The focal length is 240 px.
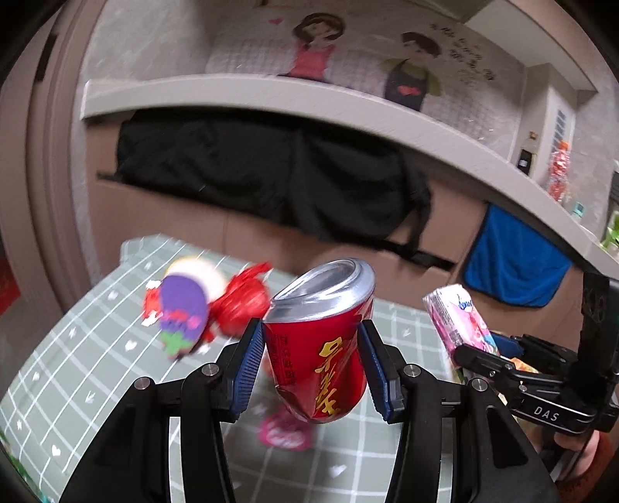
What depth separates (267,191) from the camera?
36.5 cm

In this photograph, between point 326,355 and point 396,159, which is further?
point 396,159

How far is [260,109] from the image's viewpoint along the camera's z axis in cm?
30.2

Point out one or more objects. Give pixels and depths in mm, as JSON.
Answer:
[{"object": "crumpled red wrapper", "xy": [243, 305], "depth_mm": 265}, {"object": "pink round sticker", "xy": [284, 431], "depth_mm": 190}, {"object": "red can", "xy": [318, 344], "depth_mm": 95}]

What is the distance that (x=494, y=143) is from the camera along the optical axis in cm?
68.7

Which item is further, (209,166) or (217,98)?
(209,166)

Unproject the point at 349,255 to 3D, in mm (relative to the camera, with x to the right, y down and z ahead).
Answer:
(70, -10, 417)

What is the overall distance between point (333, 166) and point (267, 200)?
0.12 m

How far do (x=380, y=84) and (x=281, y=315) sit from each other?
0.95m

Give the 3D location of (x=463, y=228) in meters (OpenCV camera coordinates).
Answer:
(0.272, -0.058, 0.356)

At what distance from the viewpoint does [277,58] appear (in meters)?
0.68

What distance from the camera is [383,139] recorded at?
30.5 centimetres

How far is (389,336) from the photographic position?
368 millimetres

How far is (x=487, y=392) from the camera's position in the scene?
5.4 centimetres

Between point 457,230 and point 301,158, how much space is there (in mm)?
293

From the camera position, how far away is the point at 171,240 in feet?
1.48

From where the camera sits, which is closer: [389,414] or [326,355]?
[389,414]

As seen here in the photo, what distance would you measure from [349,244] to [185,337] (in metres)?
0.30
